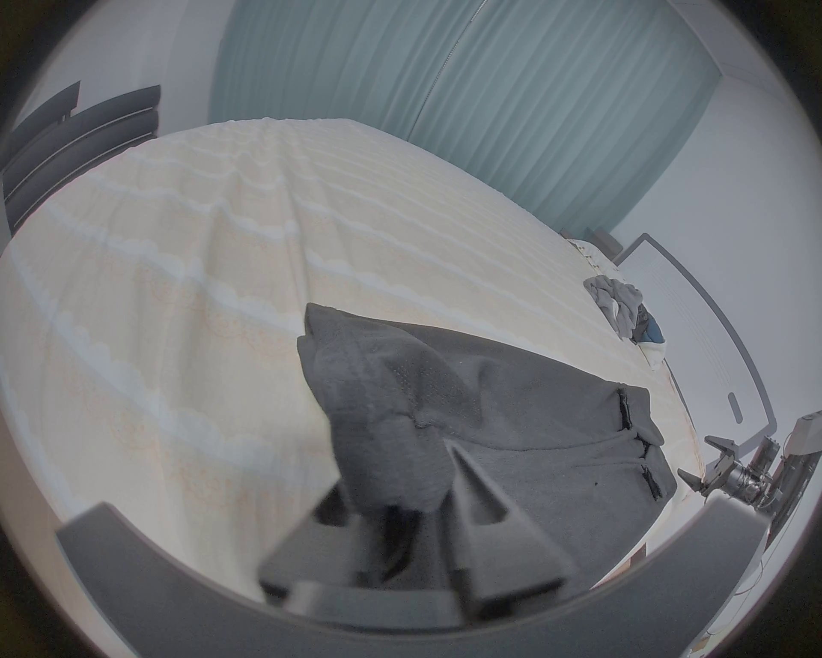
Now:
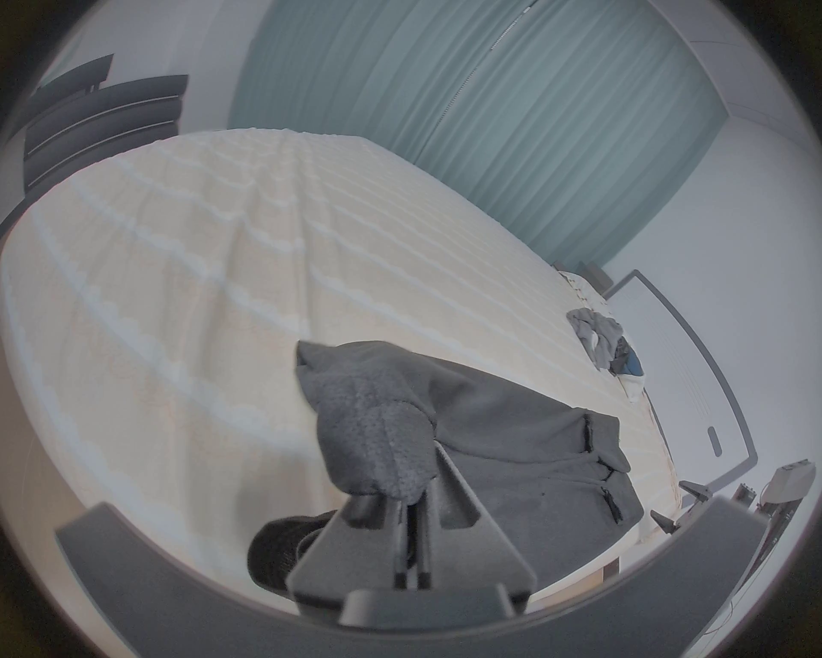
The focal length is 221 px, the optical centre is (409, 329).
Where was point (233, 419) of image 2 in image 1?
[231, 456]
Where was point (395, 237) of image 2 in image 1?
[400, 212]
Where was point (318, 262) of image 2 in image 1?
[316, 245]
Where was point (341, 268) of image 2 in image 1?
[345, 249]
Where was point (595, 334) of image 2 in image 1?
[615, 302]
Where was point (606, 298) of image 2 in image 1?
[617, 264]
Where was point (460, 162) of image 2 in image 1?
[453, 134]
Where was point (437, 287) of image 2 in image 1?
[454, 262]
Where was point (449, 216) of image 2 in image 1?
[452, 188]
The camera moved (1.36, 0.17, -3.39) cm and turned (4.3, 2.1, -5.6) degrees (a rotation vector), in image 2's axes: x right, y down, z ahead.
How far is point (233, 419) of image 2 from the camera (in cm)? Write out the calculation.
Same point in image 1: (231, 456)
Lens distortion: too large to triangulate
Depth by eye: about 9.7 cm
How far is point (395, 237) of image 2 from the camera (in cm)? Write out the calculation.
Same point in image 1: (400, 212)
Lens distortion: too large to triangulate
Depth by eye: about 32.7 cm
